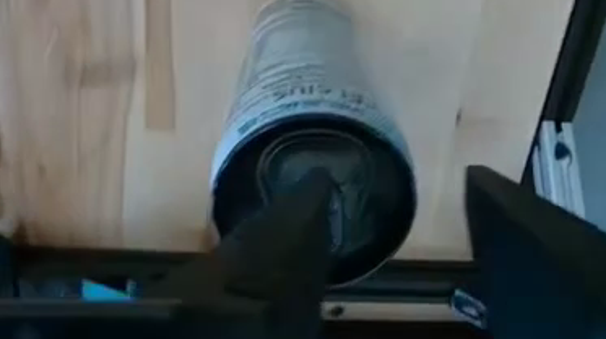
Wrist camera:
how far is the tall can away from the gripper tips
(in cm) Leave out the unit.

3.3

